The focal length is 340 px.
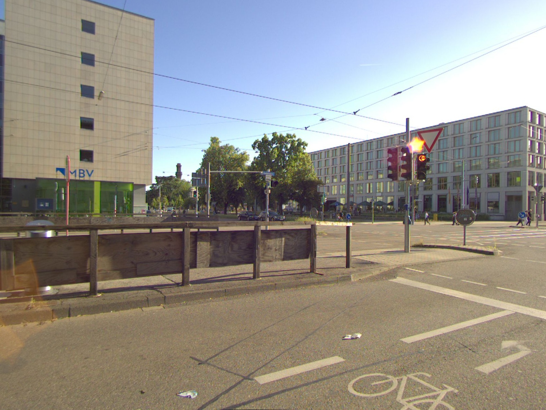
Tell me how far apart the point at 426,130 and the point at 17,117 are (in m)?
36.5

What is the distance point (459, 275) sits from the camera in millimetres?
7805

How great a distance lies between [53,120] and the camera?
3306 centimetres

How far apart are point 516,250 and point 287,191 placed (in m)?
50.0

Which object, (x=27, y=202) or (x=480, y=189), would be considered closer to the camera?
(x=27, y=202)

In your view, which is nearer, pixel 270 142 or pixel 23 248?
pixel 23 248

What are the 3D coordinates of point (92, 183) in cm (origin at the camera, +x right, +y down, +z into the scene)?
(-1716, -192, 3108)

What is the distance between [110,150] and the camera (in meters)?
36.0

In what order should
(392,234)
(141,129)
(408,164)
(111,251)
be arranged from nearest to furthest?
(111,251) → (408,164) → (392,234) → (141,129)

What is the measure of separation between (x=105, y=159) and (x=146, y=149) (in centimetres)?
454

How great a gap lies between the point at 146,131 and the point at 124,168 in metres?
4.97

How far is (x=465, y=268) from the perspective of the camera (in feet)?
28.8

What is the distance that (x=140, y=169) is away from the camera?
37807mm

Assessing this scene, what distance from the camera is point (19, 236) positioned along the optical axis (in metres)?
4.43

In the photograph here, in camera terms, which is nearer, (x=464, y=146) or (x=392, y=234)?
(x=392, y=234)

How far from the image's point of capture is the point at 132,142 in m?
37.3

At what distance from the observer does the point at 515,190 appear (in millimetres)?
73843

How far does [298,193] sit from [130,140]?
31844 mm

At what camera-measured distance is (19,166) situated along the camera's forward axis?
1240 inches

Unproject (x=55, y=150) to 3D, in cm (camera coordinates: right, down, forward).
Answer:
(-2221, -531, 3317)

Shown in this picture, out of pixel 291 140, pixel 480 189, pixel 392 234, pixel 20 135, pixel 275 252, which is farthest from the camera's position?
pixel 480 189

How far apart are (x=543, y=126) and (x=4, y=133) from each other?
3880 inches

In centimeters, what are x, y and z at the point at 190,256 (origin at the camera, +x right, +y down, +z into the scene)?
(-144, 87, 580)
